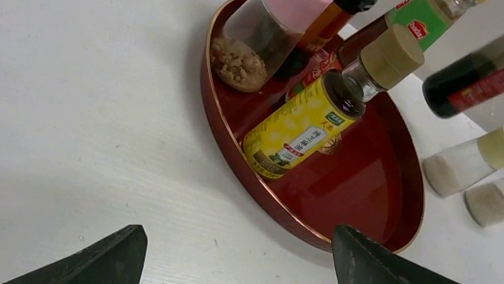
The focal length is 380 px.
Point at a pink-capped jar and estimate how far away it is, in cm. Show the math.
Location: (259, 35)
Edge pixels: (245, 3), (295, 44)
Size in pixels = sqrt((295 - 245)**2 + (44 - 3)**2) = 65 px
Physical size ~ 5.2 cm
Depth = focal length * physical size / size in pixels = 380 * 5.2 / 65 = 30.4 cm
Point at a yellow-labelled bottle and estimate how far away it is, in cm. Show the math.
Location: (332, 102)
Edge pixels: (251, 165), (416, 40)
Size in pixels = sqrt((416 - 251)**2 + (165 - 40)**2) = 207 px
Physical size ~ 13.8 cm
Depth = focal length * physical size / size in pixels = 380 * 13.8 / 207 = 25.3 cm
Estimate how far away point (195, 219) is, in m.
0.266
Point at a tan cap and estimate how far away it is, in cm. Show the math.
Location: (393, 56)
Edge pixels: (369, 74), (415, 39)
Size in pixels = sqrt((415 - 369)**2 + (74 - 39)**2) = 58 px
Physical size ~ 3.4 cm
Depth = focal length * physical size / size in pixels = 380 * 3.4 / 58 = 22.3 cm
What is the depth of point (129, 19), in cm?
30.6
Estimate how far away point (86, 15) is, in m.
0.282
